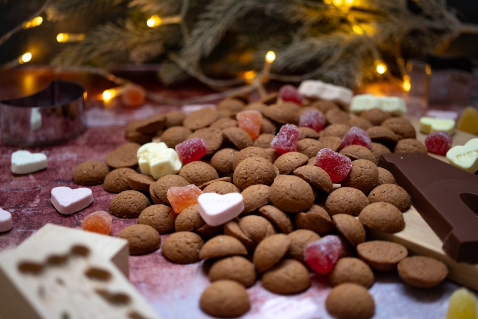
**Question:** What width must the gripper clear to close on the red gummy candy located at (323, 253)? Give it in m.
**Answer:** 0.013 m

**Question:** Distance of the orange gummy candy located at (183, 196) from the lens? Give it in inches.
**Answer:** 13.1 in

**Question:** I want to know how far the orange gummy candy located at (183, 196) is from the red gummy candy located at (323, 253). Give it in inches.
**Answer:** 2.8 in

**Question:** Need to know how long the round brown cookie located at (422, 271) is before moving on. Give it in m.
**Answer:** 0.020 m

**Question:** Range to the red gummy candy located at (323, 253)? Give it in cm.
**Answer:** 29.8 cm

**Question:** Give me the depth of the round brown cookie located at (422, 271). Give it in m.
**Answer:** 0.297 m

